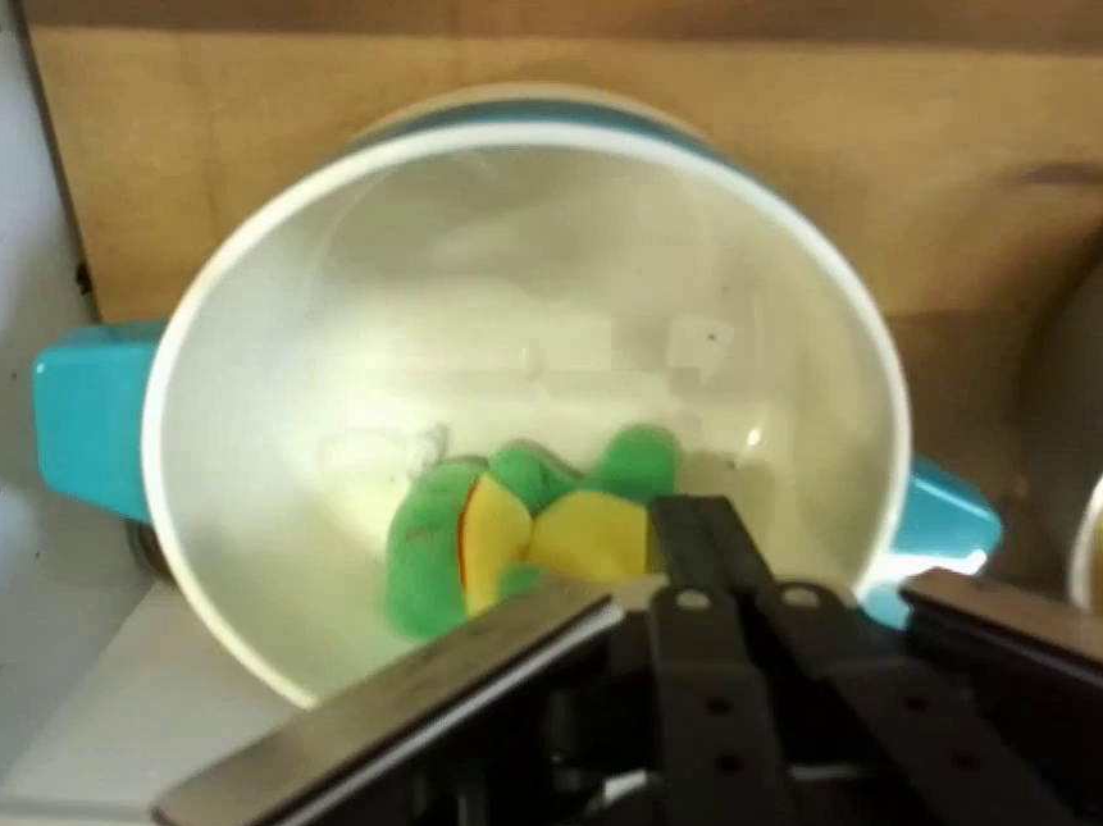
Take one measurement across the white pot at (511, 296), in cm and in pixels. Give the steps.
Real size: about 15.0 cm
Edge pixels: (44, 464), (874, 304)
Apparent size = sqrt((874 - 44)^2 + (464 - 304)^2) = 845 px
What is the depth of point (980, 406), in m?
0.202
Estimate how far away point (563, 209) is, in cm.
18.4
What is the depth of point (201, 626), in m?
0.223
